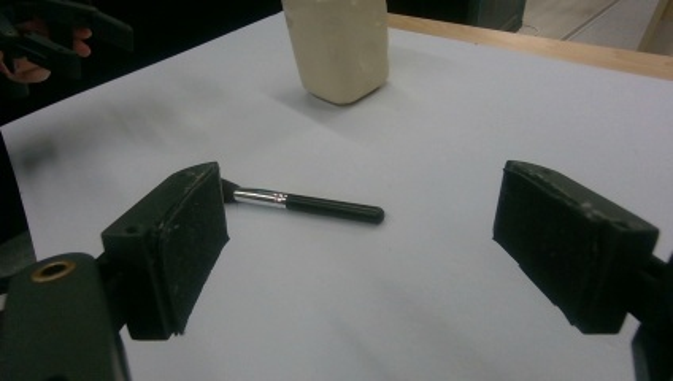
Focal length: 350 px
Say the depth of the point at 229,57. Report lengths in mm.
536
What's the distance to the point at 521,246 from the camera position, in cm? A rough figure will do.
9
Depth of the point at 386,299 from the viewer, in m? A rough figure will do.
0.20
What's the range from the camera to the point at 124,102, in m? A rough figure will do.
0.47
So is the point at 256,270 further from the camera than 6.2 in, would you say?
Yes.
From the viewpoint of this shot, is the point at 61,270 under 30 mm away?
No.
